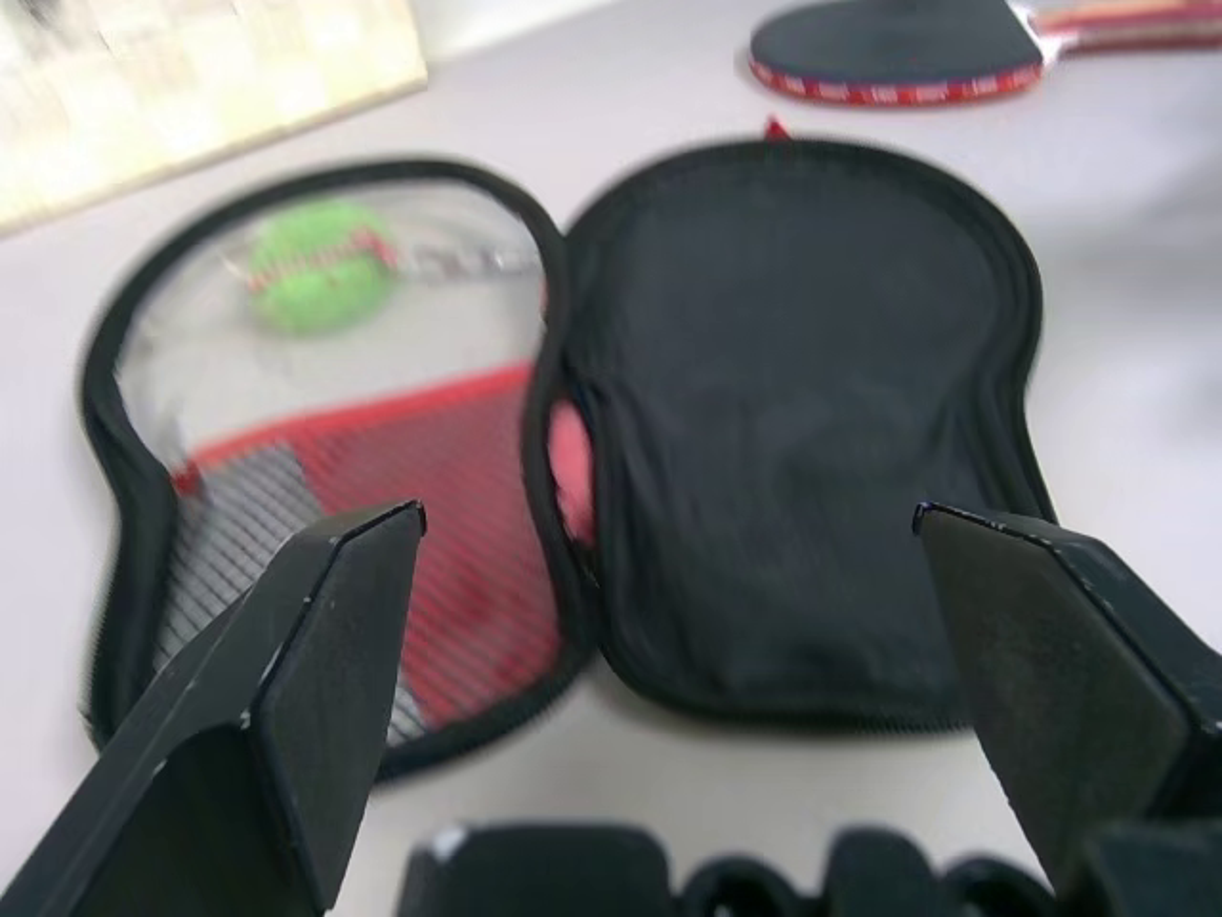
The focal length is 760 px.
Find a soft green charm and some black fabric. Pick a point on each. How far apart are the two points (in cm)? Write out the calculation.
Soft green charm: at (325, 272), depth: about 27.1 cm
Black fabric: at (799, 335), depth: about 22.9 cm
Gap across the image: about 16.3 cm
Depth gap = 27.1 - 22.9 = 4.2 cm
Total distance = sqrt(gap across the image^2 + depth gap^2) = sqrt(16.3^2 + 4.2^2) = 16.8 cm
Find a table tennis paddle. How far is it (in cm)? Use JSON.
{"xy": [854, 52], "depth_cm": 38.0}
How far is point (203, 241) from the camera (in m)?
0.289
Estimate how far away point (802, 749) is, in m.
0.156
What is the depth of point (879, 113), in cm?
34.5
